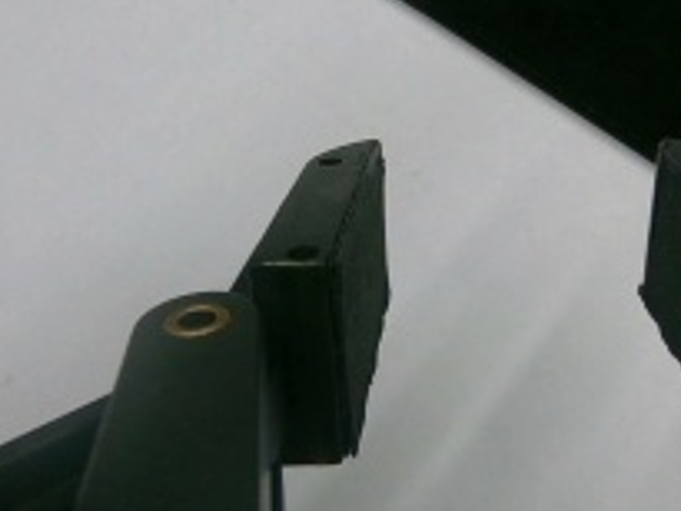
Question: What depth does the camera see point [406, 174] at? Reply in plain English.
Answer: It's roughly 18.5 centimetres from the lens.

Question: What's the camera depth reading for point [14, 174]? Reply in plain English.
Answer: It's about 18.8 centimetres away.

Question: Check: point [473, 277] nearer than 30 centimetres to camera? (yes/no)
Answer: Yes

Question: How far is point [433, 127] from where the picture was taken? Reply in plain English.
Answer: 19.2 centimetres from the camera.

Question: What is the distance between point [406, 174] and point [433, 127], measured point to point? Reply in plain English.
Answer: approx 1.7 centimetres

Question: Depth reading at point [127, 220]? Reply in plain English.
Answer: 18.1 centimetres.

